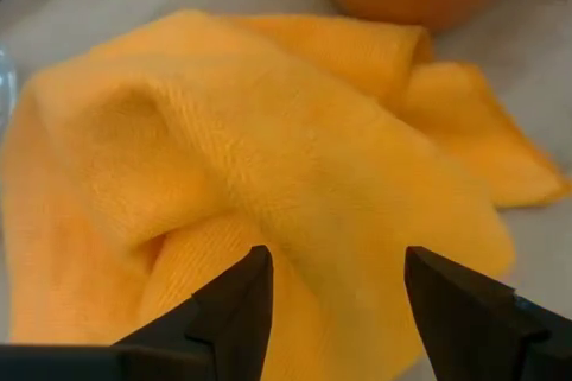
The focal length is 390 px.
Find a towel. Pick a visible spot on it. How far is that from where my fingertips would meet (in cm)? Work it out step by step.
Where the fingertips would meet: pixel (337, 270), depth ≈ 11.0 cm
Towel: pixel (277, 141), depth ≈ 12.5 cm
Ahead = object depth − fingertip depth = 12.5 − 11.0 = 1.5 cm
Right of the fingertips ≈ -1.8 cm
Down from the fingertips ≈ -3.9 cm
Distance = √(ahead² + right² + down²) = √(1.5² + (-1.8)² + (-3.9)²) = 4.5 cm
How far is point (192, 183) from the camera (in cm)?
13.3
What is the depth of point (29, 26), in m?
0.21
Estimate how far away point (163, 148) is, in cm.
13.3
